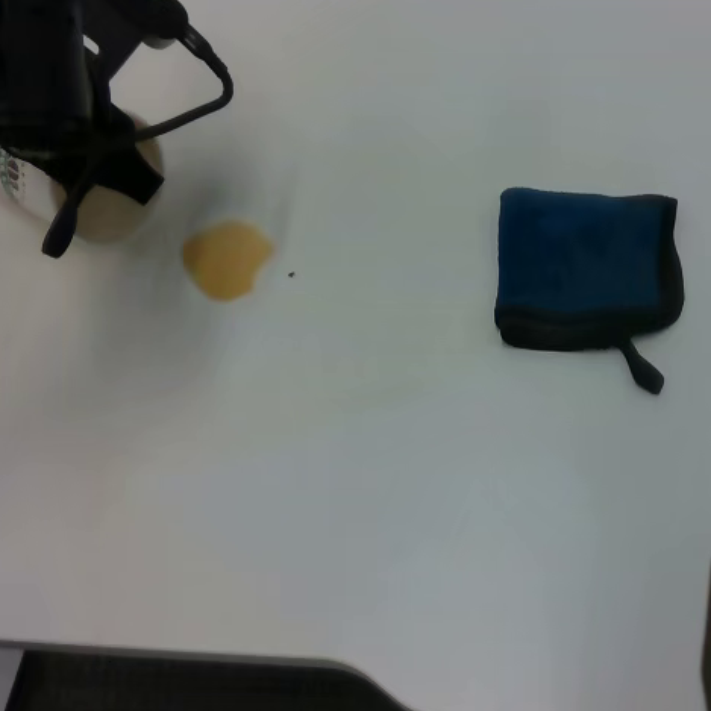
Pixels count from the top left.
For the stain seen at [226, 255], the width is 0.06 metres.
